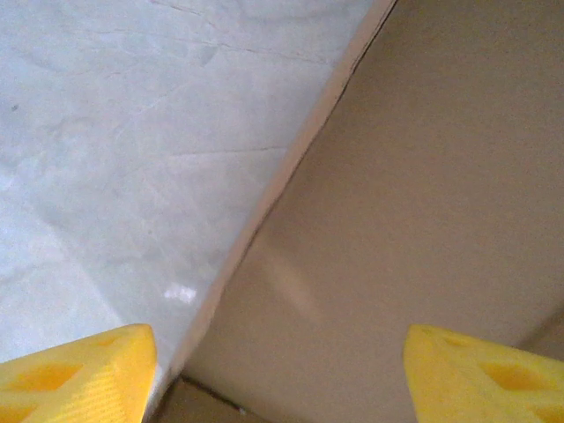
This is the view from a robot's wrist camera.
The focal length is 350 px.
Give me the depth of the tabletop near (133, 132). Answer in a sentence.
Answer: The distance from the camera to the tabletop near (133, 132) is 18.0 centimeters.
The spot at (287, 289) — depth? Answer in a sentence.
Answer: Measured from the camera, the spot at (287, 289) is 20.1 centimeters away.
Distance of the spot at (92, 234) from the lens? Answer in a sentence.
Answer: The distance from the camera to the spot at (92, 234) is 19.8 centimeters.
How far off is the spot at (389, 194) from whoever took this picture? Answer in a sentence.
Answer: The spot at (389, 194) sits 18.1 centimeters from the camera.
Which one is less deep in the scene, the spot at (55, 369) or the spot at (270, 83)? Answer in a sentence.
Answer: Of the spot at (55, 369) and the spot at (270, 83), the shallower in depth is the spot at (55, 369).
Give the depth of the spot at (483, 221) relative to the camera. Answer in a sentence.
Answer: In this image, the depth of the spot at (483, 221) is roughly 18.3 centimeters.
